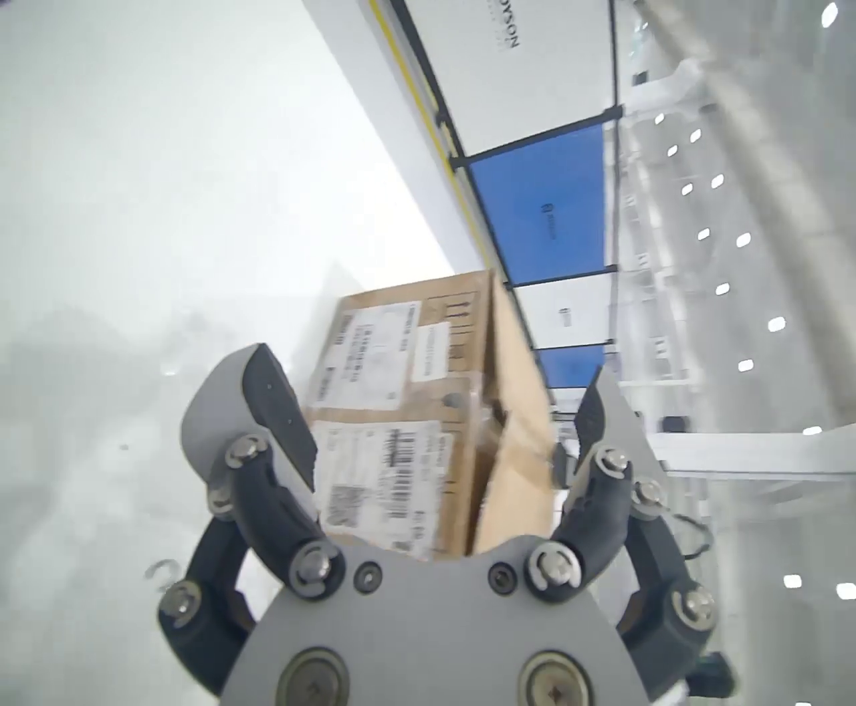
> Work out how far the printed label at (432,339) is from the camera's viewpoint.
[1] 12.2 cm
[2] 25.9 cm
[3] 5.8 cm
2
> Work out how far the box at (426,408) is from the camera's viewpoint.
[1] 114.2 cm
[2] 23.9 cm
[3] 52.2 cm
2
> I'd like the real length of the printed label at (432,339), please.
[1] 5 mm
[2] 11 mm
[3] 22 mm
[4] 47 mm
4
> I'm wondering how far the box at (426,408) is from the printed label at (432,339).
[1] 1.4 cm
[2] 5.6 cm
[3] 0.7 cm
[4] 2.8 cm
2
